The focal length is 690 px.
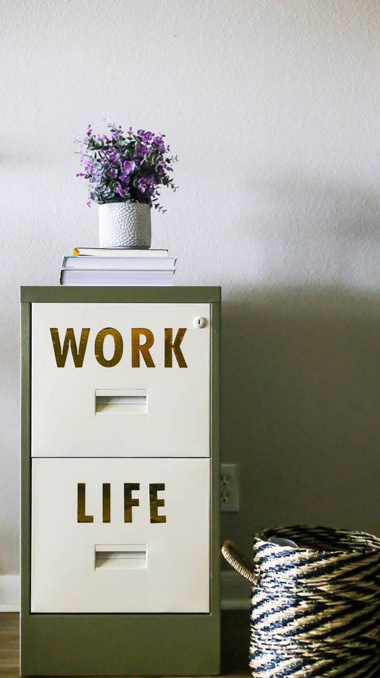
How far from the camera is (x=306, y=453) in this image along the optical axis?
61.0 inches

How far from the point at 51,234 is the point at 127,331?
0.47 m

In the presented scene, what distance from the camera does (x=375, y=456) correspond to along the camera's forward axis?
156 cm

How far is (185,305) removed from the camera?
3.85 ft

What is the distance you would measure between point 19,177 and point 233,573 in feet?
3.29

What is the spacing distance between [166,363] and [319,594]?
0.44 m

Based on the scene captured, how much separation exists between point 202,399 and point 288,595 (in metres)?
0.34

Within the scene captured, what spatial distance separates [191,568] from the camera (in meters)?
1.18

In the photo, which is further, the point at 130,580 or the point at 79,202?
the point at 79,202

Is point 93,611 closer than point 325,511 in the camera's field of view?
Yes

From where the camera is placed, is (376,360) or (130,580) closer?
(130,580)

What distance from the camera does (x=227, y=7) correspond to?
5.06ft

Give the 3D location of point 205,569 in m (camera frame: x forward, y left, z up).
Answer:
(1.18, -0.03, -0.39)

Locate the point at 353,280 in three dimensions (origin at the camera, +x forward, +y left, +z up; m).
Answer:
(1.56, -0.37, 0.13)

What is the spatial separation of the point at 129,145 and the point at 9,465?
75cm

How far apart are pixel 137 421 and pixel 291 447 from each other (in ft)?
1.64

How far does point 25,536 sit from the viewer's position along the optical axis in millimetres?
1167

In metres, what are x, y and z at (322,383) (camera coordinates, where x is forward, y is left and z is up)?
(1.55, -0.30, -0.10)

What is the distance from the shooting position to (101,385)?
46.3 inches

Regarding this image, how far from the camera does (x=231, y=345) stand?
155 cm

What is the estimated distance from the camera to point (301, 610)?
1.09m
